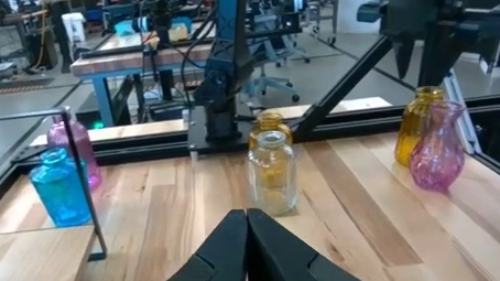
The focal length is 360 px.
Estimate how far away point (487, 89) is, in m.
2.890
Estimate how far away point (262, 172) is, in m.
0.441
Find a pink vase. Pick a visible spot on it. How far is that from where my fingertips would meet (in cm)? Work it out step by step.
Where the fingertips would meet: at (249, 226), depth ≈ 11.0 cm
Pink vase: at (437, 159), depth ≈ 44.1 cm
Forward = object depth - fingertip depth = 44.1 - 11.0 = 33.1 cm
Right of the fingertips ≈ 26.6 cm
Down from the fingertips ≈ -2.5 cm
Total distance = √(forward² + right² + down²) = √(33.1² + 26.6² + (-2.5)²) = 42.5 cm
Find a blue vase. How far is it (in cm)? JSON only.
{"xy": [53, 176], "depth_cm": 44.6}
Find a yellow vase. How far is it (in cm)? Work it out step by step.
Pixel: (430, 94)
Edge pixels: (395, 157), (433, 87)
Size in pixels = √((433 - 395)² + (157 - 87)²) = 80 px
True size ≈ 11.3 cm
Distance = focal length · true size / size in pixels = 360 · 11.3 / 80 = 50.9 cm
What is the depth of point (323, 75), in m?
3.504
